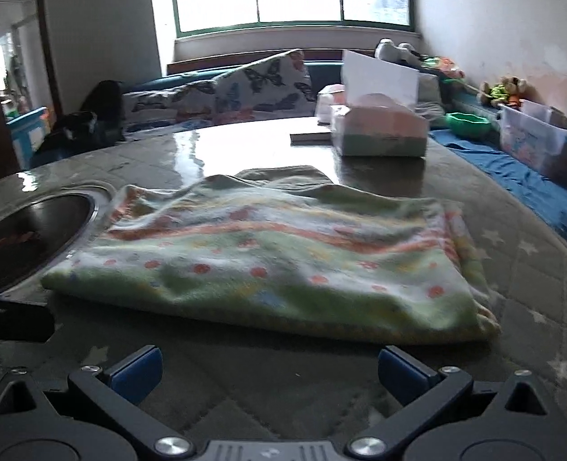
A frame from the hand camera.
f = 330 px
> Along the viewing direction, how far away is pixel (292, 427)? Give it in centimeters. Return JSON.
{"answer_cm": 13.2}
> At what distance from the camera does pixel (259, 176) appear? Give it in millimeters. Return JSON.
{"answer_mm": 348}
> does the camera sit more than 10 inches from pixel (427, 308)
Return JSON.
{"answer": false}
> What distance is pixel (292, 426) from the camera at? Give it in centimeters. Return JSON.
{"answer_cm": 13.3}
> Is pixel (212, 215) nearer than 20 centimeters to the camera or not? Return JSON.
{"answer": false}
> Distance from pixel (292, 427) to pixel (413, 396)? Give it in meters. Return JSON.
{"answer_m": 0.066}
